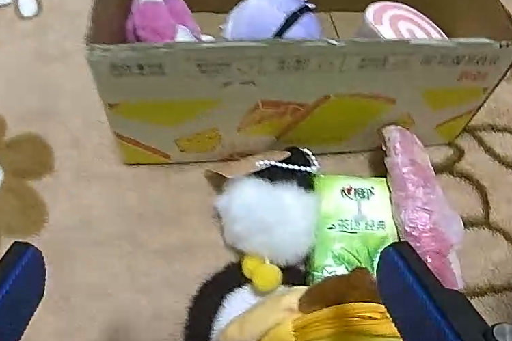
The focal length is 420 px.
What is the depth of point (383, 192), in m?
0.231
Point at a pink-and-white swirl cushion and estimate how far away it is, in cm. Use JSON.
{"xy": [407, 23], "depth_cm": 26.9}
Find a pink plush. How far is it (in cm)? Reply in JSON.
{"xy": [158, 16], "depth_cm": 26.0}
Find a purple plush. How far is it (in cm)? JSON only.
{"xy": [272, 16], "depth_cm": 28.1}
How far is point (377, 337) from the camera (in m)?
0.155
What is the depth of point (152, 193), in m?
0.264
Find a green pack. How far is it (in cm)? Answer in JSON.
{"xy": [355, 227], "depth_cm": 22.0}
